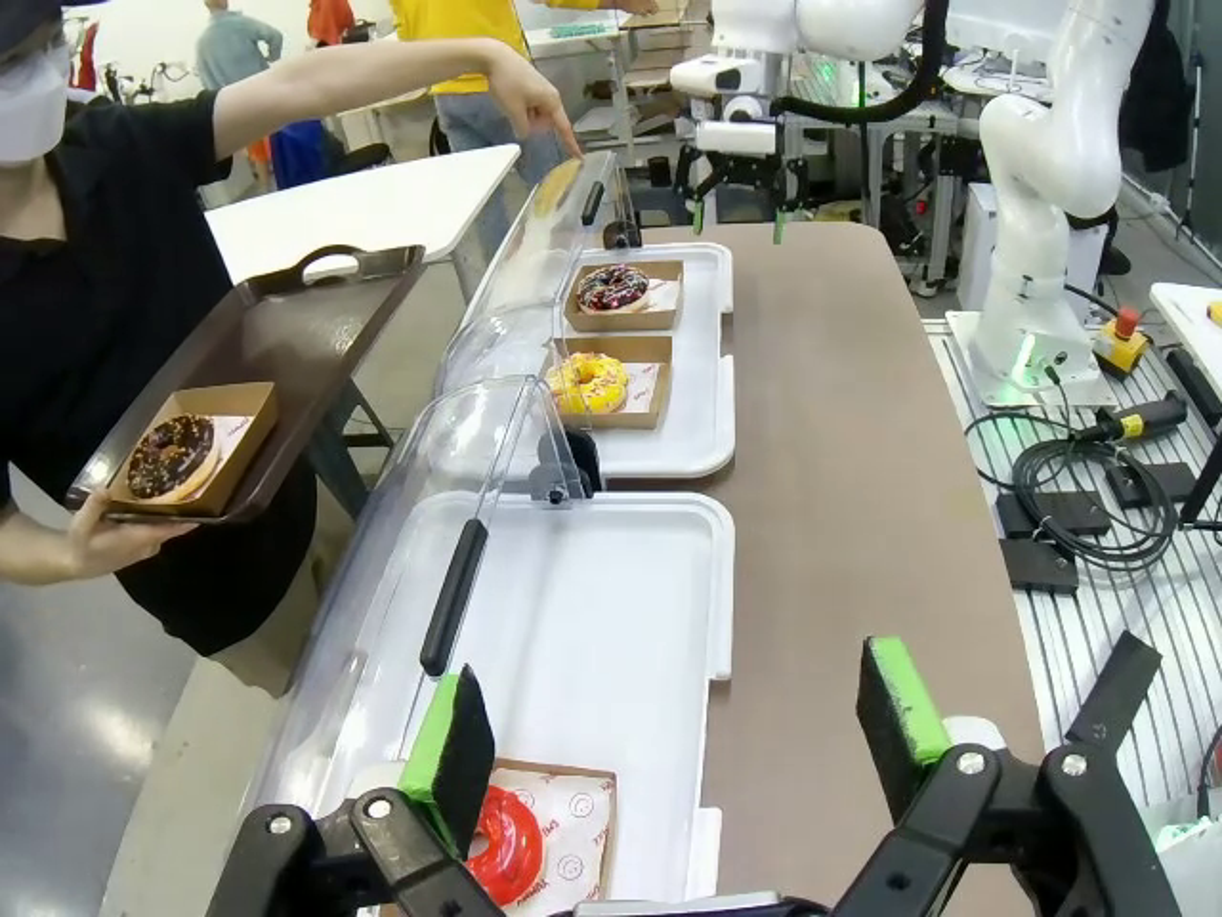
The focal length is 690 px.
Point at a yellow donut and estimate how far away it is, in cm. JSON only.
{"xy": [592, 381], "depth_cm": 72.9}
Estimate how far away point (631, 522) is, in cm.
61.1
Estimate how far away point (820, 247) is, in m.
0.94
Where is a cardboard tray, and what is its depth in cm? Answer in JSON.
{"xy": [659, 319], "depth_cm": 82.8}
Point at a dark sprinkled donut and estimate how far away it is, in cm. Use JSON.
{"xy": [613, 287], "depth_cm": 85.4}
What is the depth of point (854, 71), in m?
1.97
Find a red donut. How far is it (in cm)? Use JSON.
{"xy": [506, 868], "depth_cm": 38.6}
